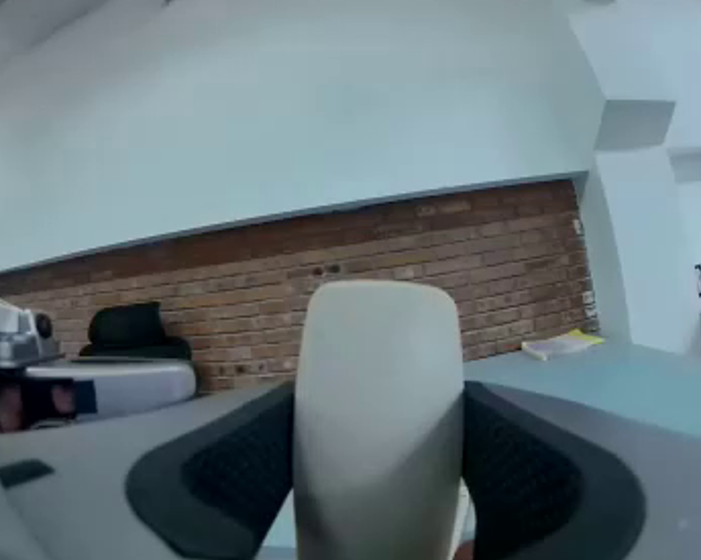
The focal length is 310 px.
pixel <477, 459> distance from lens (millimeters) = 66
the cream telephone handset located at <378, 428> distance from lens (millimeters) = 70
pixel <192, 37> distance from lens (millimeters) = 1165
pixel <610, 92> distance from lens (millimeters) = 734
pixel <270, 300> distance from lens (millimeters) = 1257
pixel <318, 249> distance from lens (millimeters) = 1232
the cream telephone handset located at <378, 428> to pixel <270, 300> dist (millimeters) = 1235
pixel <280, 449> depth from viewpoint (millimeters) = 69
